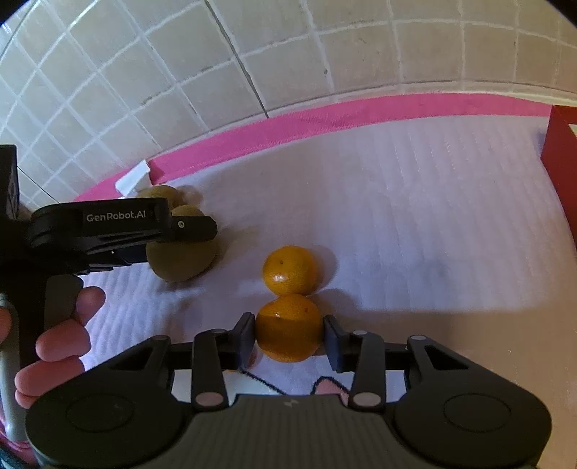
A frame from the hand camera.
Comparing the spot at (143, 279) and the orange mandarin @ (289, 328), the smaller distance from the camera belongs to the orange mandarin @ (289, 328).
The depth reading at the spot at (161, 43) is 7.2 inches.
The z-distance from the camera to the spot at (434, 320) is 6.1 inches.
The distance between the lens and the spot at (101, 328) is 9.3 inches.
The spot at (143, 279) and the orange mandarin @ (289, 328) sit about 7.9 inches from each other.
